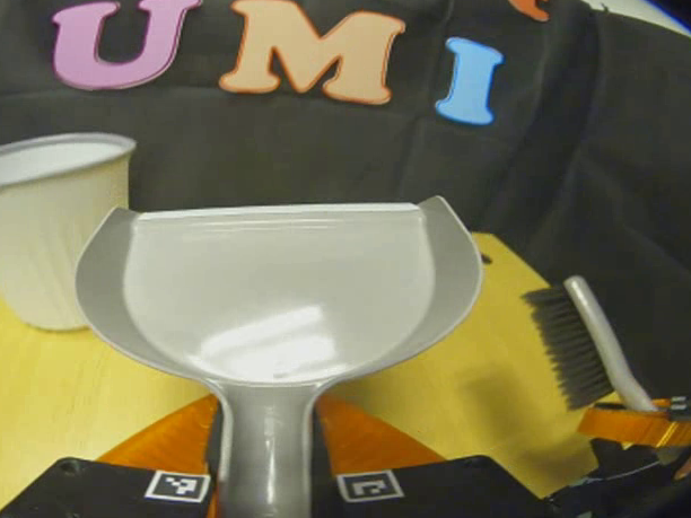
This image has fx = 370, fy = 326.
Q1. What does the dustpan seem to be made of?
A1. Smooth, shiny plastic.

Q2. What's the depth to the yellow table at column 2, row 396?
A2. 17 cm

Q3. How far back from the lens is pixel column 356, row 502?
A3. 6 cm

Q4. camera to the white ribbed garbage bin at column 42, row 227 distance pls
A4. 19 cm

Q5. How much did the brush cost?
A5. The photo can't tell me that.

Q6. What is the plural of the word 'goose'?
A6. Geese.

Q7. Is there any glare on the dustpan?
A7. Yes, a bright reflection near its middle.

